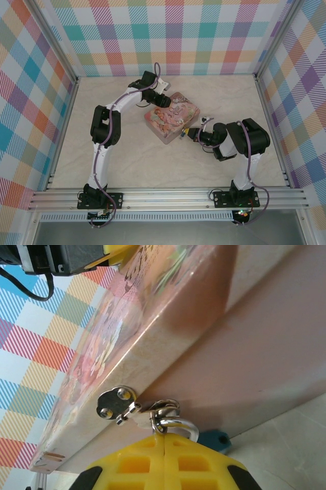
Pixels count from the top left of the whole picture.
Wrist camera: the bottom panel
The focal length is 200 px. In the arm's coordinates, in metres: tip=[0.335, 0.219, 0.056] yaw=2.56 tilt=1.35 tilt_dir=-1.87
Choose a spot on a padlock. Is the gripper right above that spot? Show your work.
Padlock: at (213, 439)
Where the gripper would land: (163, 443)
Gap right in the picture ≈ 0.006 m
Gap up in the picture ≈ 0.007 m
Picture right, in the arm's axes = (cos(yaw), sin(yaw)) = (cos(2.56), sin(2.56)) = (-0.836, 0.549)
Picture up, in the arm's axes = (-sin(yaw), cos(yaw)) = (-0.549, -0.836)
Move = gap right × picture right + gap up × picture up = 0.006 × (-0.836, 0.549) + 0.007 × (-0.549, -0.836) = (-0.009, -0.003) m
New position = tip + move = (0.335, 0.219) + (-0.009, -0.003) = (0.326, 0.216) m
Distance to move = √((-0.009)² + (-0.003)²) = 0.009 m
Lined up (within 0.02 m)? 0.009 < 0.02, so yes
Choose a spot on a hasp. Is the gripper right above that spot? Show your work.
Hasp: at (116, 401)
Where the gripper would land: (163, 443)
Gap right in the picture ≈ 0.010 m (as if seen from straight overhead; perspective puts the point's pixel left of the landing spot)
Gap up in the picture ≈ 0.005 m
Picture right, in the arm's axes = (cos(yaw), sin(yaw)) = (cos(2.56), sin(2.56)) = (-0.836, 0.549)
Picture up, in the arm's axes = (-sin(yaw), cos(yaw)) = (-0.549, -0.836)
Move = gap right × picture right + gap up × picture up = 0.010 × (-0.836, 0.549) + 0.005 × (-0.549, -0.836) = (-0.011, 0.001) m
New position = tip + move = (0.335, 0.219) + (-0.011, 0.001) = (0.324, 0.220) m
Distance to move = √((-0.011)² + 0.001²) = 0.011 m
Lined up (within 0.02 m)? 0.011 < 0.02, so yes
